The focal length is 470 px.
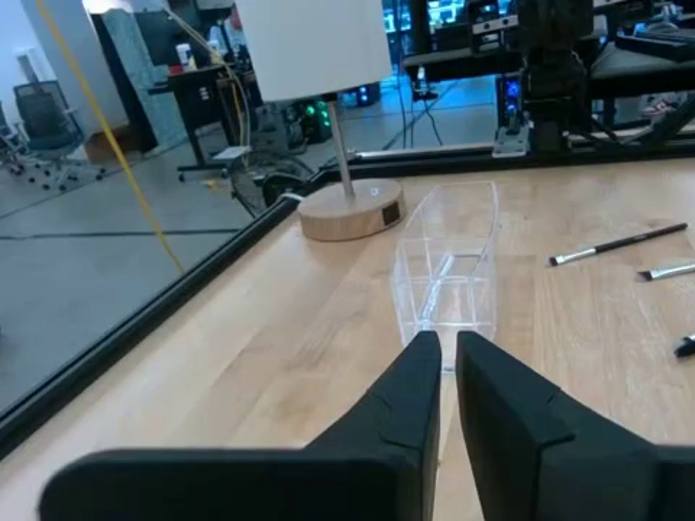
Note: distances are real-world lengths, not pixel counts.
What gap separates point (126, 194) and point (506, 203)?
15.927ft

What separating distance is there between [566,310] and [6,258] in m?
4.279

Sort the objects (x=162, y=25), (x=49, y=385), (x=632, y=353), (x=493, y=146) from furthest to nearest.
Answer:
(x=162, y=25) > (x=493, y=146) > (x=49, y=385) > (x=632, y=353)

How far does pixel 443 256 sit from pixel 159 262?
281.3 centimetres

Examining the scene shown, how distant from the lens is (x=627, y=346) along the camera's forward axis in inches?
12.01

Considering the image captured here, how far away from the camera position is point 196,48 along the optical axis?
4.136 metres

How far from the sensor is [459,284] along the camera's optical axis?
0.424 metres

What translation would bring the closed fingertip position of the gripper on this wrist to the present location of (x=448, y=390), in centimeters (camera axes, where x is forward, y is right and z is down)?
(19.9, 4.6, 6.6)

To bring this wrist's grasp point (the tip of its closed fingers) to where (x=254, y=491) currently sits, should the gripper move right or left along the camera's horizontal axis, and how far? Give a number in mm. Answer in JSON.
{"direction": "left", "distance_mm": 29}

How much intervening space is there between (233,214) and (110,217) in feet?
4.249

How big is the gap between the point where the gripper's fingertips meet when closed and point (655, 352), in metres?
0.266

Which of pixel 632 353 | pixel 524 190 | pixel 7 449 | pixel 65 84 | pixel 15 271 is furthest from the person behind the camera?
pixel 65 84

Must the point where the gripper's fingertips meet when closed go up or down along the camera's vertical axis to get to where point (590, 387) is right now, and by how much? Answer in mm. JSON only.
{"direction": "down", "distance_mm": 61}

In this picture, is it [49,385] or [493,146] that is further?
[493,146]

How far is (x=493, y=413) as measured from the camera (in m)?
0.074

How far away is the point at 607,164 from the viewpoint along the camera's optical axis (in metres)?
0.634

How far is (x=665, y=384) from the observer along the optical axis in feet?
0.880

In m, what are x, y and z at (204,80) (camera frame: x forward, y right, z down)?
(4.030, -1.167, -1.493)

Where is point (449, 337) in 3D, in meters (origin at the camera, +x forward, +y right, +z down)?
(0.357, 0.080, 0.060)

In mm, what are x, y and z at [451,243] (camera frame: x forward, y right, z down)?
(505, 114, -18)

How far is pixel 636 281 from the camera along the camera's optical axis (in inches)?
14.56

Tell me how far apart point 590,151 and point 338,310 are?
0.465 meters

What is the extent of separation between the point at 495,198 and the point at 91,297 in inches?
105.92

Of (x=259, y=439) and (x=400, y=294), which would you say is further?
(x=400, y=294)

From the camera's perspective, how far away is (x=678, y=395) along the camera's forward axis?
0.258 metres

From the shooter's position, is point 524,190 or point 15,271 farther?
point 15,271

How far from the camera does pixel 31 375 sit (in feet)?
6.913
